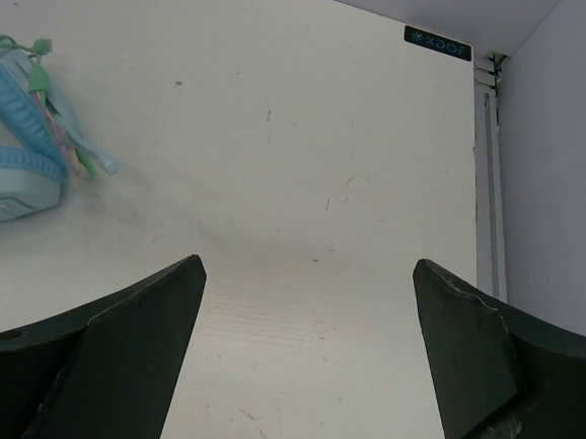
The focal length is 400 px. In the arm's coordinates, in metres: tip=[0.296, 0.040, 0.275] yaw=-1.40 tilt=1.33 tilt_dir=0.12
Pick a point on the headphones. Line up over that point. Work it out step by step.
Headphones: at (55, 155)
Where the gripper would land: (262, 352)
Error right in the image ≈ -0.203 m
Error up in the image ≈ 0.158 m
Image right, in the arm's axes = (cos(yaw), sin(yaw)) = (cos(-1.40), sin(-1.40)) = (0.170, -0.985)
Image up, in the arm's axes = (-sin(yaw), cos(yaw)) = (0.985, 0.170)
Move = error right · image right + error up · image up = -0.203 · (0.170, -0.985) + 0.158 · (0.985, 0.170) = (0.121, 0.227) m
New position = tip + move = (0.296, 0.040) + (0.121, 0.227) = (0.417, 0.267) m
Distance to move = √(0.121² + 0.227²) = 0.257 m
Already lined up (within 0.02 m)? 0.257 ≥ 0.02, so no
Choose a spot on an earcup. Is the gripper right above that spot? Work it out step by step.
Earcup: at (16, 158)
Where the gripper would land: (262, 352)
Error right in the image ≈ -0.214 m
Error up in the image ≈ 0.134 m
Image right, in the arm's axes = (cos(yaw), sin(yaw)) = (cos(-1.40), sin(-1.40)) = (0.170, -0.985)
Image up, in the arm's axes = (-sin(yaw), cos(yaw)) = (0.985, 0.170)
Move = error right · image right + error up · image up = -0.214 · (0.170, -0.985) + 0.134 · (0.985, 0.170) = (0.096, 0.234) m
New position = tip + move = (0.296, 0.040) + (0.096, 0.234) = (0.392, 0.274) m
Distance to move = √(0.096² + 0.234²) = 0.253 m
Lined up (within 0.02 m)? 0.253 ≥ 0.02, so no
